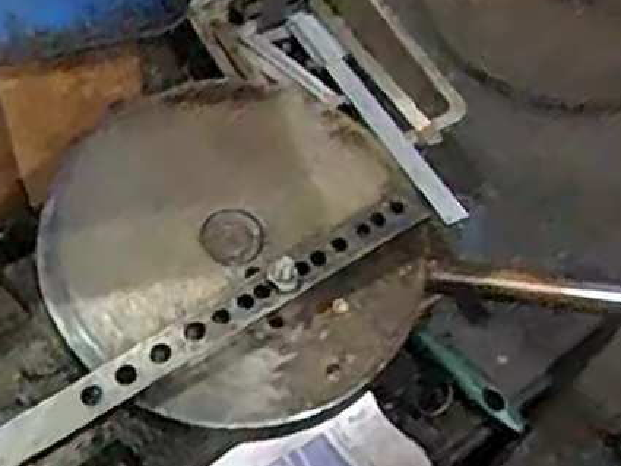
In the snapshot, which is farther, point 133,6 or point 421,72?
point 421,72

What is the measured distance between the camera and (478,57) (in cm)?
160.1

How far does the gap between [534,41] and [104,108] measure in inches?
51.42

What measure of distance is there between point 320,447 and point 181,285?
5.56 inches

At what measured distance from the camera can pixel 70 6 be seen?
487mm

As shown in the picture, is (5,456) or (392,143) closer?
(5,456)

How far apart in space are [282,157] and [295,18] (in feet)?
0.750

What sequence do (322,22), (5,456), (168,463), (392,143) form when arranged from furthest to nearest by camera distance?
(322,22), (392,143), (168,463), (5,456)

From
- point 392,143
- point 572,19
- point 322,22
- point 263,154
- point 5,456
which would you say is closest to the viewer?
point 5,456

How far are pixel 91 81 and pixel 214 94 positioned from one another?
7.6 centimetres

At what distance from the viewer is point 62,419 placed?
43.8 centimetres

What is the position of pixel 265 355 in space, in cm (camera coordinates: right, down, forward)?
(-2.1, 5.7, 47.5)

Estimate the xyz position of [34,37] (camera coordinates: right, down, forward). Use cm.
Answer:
(-13.8, -9.8, 49.5)

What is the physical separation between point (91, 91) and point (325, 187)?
15.5cm

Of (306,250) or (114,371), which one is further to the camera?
(306,250)

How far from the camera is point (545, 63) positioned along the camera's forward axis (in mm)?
1774

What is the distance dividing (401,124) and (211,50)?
0.140 metres

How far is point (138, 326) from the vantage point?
0.473m

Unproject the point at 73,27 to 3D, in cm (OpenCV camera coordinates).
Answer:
(-11.9, -10.4, 50.1)

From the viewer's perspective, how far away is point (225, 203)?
0.514 metres

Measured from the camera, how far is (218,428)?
0.460 m

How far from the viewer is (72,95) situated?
571 millimetres

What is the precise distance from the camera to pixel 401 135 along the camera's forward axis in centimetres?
65.6
